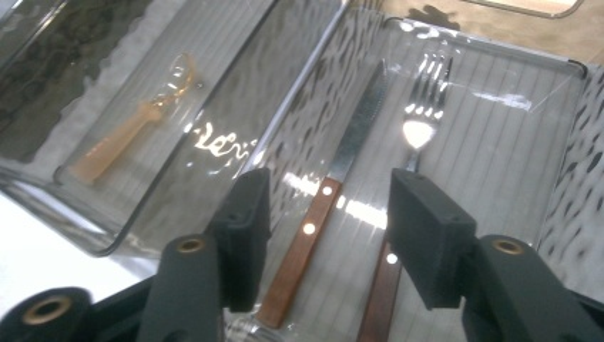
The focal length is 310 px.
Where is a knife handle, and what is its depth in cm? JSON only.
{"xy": [278, 302], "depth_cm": 19.0}
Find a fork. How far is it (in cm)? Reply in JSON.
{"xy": [425, 110], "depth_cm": 22.6}
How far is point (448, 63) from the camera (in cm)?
23.6
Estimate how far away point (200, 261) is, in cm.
6.5
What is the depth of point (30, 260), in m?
0.24
